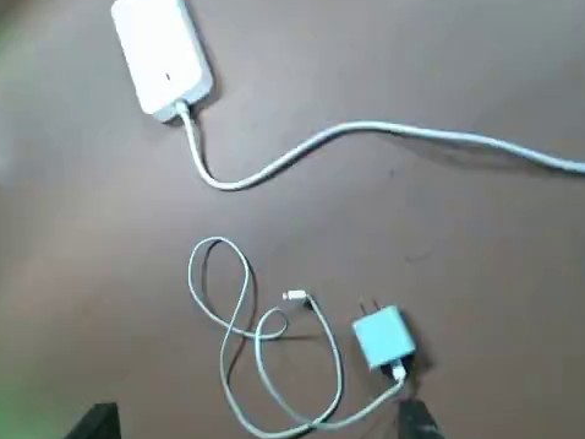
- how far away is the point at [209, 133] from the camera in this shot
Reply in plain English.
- The distance between the lens and the point at [209, 133] is 55.5 centimetres.
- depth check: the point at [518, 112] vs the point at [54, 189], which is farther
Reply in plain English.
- Of the point at [518, 112] and the point at [54, 189], the one farther from the camera is the point at [54, 189].
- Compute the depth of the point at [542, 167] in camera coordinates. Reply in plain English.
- In this image, the depth of the point at [542, 167] is roughly 40.4 centimetres.
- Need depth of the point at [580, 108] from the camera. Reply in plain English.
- The point at [580, 108] appears at a camera distance of 40.2 centimetres.
